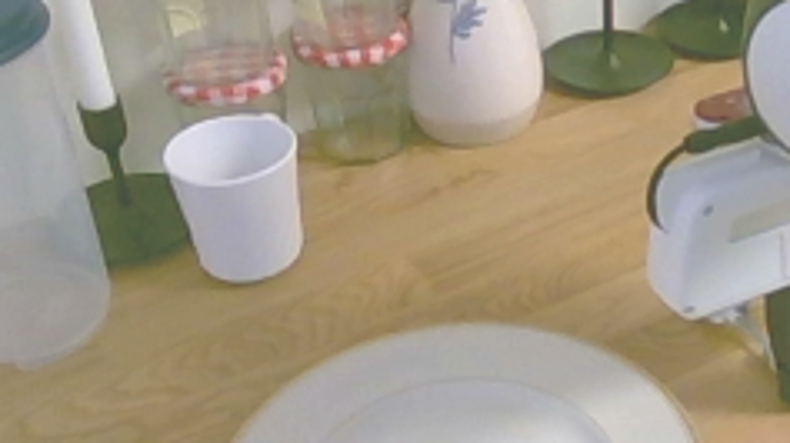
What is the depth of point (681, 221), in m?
0.621
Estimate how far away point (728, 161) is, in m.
0.630
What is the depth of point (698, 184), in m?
0.620
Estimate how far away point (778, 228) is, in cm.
64.8
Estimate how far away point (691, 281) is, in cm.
63.9
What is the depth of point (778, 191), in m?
0.635
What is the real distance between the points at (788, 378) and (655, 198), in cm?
16.2
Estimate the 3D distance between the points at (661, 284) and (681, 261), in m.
0.023
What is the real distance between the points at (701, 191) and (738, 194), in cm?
2.0
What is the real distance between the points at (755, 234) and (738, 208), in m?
0.021
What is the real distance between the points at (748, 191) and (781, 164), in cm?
2.2
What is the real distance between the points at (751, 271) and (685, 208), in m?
0.059
